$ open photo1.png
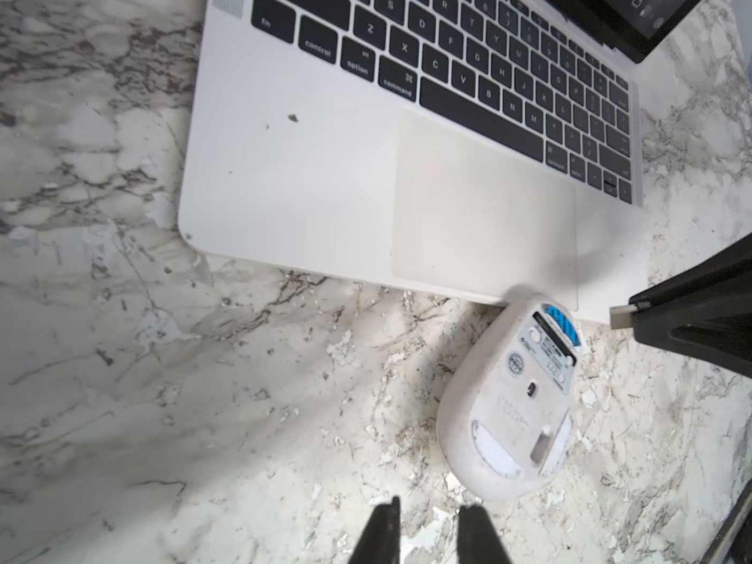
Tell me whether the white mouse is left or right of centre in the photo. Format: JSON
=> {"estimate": "right"}
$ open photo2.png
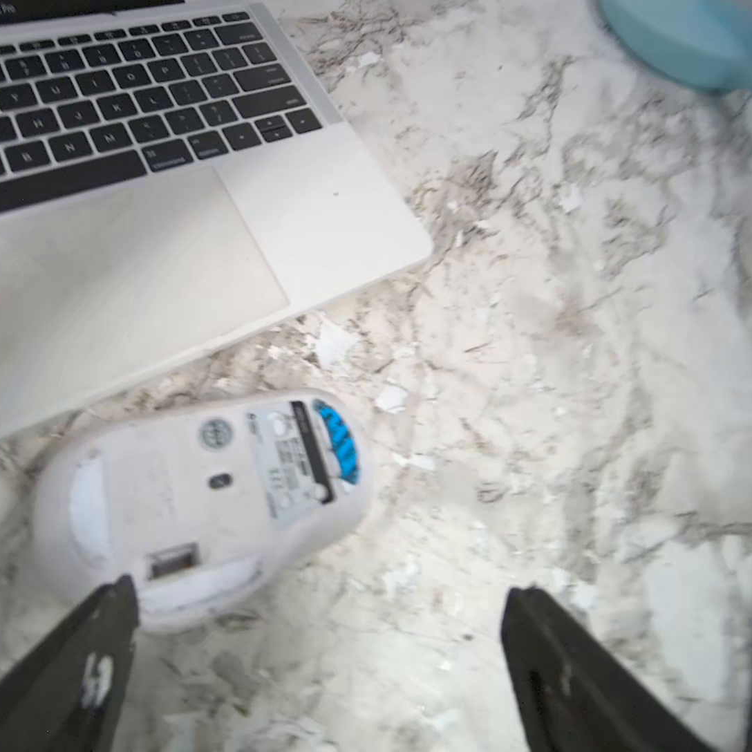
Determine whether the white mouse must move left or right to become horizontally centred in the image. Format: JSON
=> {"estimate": "right"}
